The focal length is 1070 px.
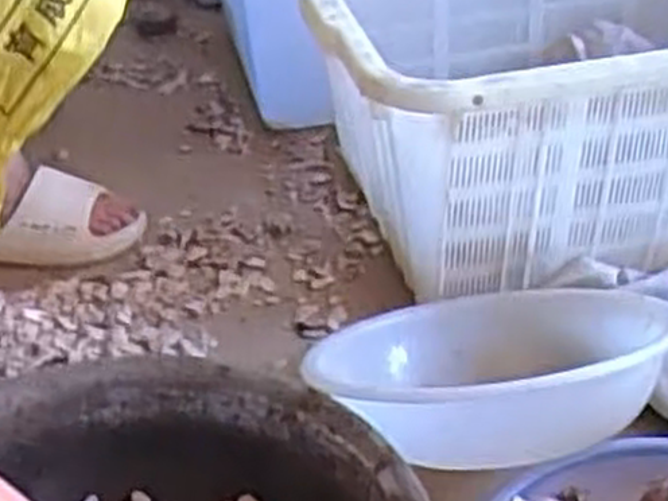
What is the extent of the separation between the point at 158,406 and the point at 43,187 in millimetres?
447

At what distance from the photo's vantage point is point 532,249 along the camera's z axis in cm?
105.1

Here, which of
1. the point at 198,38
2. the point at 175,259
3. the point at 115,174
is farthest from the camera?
the point at 198,38

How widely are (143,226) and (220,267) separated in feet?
0.347

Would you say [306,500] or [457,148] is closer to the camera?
[306,500]

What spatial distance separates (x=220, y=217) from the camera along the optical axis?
125.5cm

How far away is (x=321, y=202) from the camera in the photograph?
49.88 inches

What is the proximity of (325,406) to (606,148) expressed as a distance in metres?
0.374

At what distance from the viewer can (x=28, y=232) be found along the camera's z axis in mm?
1181

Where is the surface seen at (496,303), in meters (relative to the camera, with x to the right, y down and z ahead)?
(0.154, 0.050, 1.015)

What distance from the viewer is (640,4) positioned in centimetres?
128.6

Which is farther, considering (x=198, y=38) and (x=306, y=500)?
(x=198, y=38)

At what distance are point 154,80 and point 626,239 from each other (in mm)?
784

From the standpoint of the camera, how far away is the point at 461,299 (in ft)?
3.360

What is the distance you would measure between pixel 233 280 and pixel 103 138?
38.1 centimetres

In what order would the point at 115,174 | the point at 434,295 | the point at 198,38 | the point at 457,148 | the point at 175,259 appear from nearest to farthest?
the point at 457,148 < the point at 434,295 < the point at 175,259 < the point at 115,174 < the point at 198,38

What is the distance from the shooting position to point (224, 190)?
4.314 ft

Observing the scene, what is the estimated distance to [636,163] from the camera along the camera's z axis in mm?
1003

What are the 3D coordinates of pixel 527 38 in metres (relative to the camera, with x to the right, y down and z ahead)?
(0.240, -0.264, 1.315)

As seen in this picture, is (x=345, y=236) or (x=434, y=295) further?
(x=345, y=236)

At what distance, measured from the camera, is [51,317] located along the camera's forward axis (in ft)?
3.547

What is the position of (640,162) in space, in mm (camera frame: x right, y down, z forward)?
(290, -83, 1002)

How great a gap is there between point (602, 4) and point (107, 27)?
0.599m
